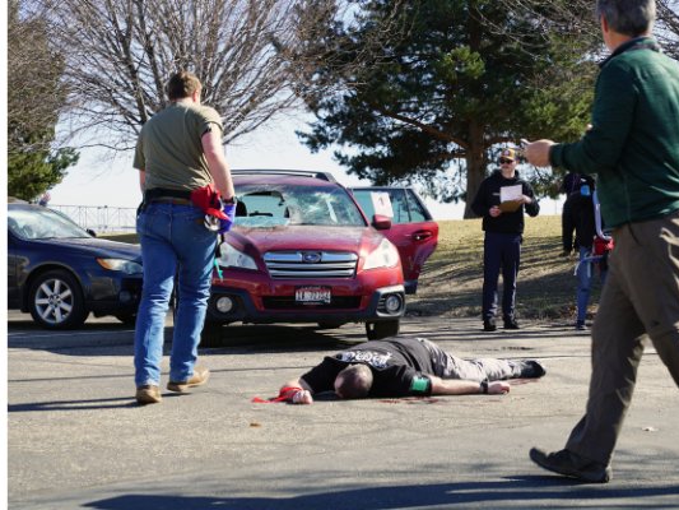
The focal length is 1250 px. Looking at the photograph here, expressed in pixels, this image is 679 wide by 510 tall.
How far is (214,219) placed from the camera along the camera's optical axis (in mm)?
7704

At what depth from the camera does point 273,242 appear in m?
11.0

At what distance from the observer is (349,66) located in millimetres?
29904

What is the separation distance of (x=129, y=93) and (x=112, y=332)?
13951 millimetres

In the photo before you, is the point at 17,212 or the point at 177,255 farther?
the point at 17,212

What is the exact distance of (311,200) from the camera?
40.4 ft

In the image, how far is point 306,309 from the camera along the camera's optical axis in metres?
10.8

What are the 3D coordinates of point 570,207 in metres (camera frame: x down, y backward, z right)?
(-0.58, -14.95, 2.78)

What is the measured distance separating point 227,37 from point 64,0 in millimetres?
3338

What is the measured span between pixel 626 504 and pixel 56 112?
25324 mm

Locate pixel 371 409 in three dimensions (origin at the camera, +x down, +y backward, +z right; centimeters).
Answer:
(91, -731, 19)

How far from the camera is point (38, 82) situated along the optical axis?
27.1m

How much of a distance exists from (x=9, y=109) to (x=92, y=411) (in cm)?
2220

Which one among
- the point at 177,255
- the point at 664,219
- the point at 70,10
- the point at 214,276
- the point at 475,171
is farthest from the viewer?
the point at 475,171

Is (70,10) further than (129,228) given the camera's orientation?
No

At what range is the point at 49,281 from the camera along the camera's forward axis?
45.5 ft

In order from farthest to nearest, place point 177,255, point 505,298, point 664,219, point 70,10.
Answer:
point 70,10 → point 505,298 → point 177,255 → point 664,219

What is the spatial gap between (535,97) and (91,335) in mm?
24507

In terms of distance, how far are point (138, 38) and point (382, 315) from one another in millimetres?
15831

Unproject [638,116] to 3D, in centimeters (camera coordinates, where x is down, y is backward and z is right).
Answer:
(-53, -475, 115)

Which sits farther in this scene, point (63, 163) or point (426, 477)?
point (63, 163)

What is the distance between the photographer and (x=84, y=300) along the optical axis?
13682mm

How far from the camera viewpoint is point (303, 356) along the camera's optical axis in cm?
1056
